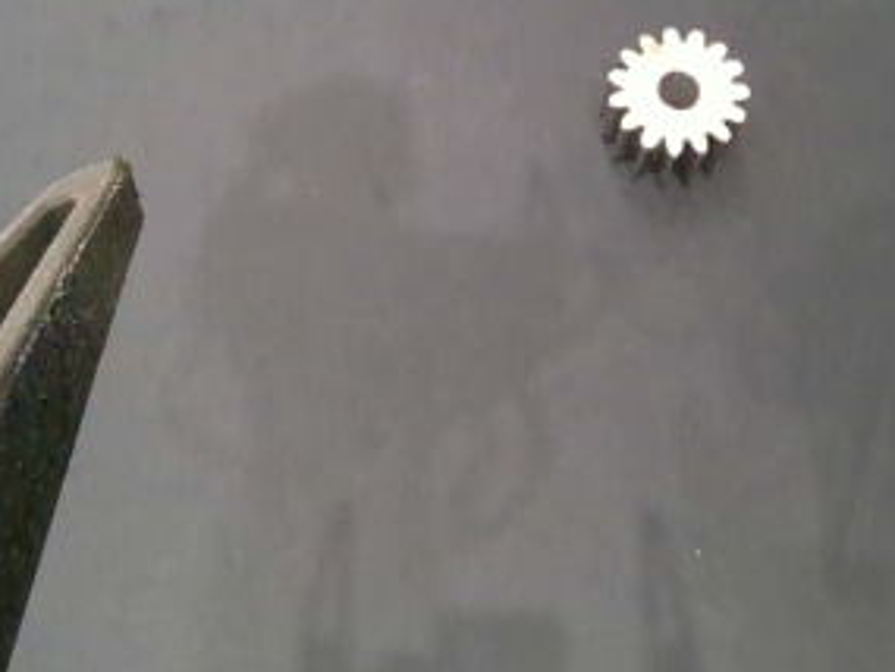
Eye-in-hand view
Q1. Tell me the width of the smaller gear at x=676, y=98 in the real world.
[A] 1.7 centimetres [B] 8.4 centimetres [C] 4.9 centimetres [D] 2.9 centimetres
A1. [C] 4.9 centimetres

Q2. What depth would a depth sensor at the camera report for the smaller gear at x=676, y=98?
[A] 9.6 centimetres [B] 77.8 centimetres [C] 19.2 centimetres [D] 38.7 centimetres
A2. [D] 38.7 centimetres

